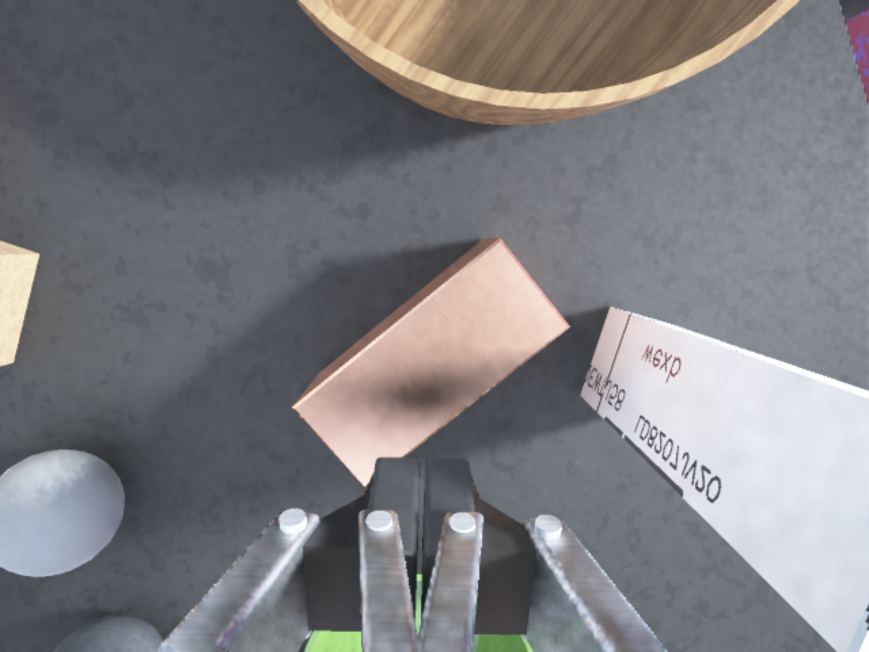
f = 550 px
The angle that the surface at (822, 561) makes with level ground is 90 degrees.
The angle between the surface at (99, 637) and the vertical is 11 degrees.
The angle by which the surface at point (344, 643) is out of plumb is 40 degrees.
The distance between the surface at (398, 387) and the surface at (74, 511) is 110 mm.
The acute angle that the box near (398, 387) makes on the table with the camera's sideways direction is 39 degrees.
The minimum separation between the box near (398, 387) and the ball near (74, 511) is 75 mm.
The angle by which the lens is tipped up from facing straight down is 9 degrees.
